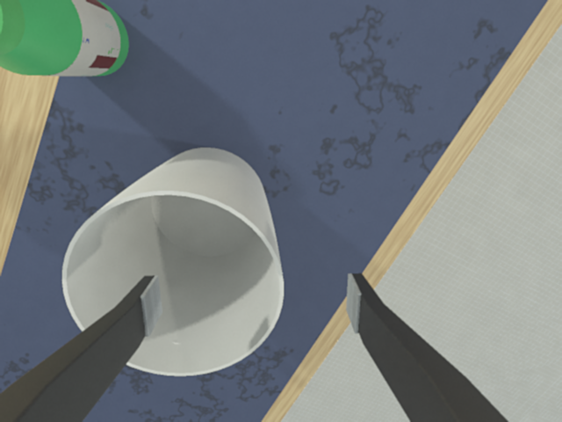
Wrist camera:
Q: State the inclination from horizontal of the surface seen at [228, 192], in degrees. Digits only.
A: 89
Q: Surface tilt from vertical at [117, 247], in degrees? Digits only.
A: 3
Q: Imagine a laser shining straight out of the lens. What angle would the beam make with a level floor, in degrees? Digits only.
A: 69
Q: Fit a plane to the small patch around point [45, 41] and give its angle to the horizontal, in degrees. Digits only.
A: 66
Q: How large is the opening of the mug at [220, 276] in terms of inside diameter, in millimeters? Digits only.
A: 95
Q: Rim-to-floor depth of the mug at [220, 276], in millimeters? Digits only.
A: 114
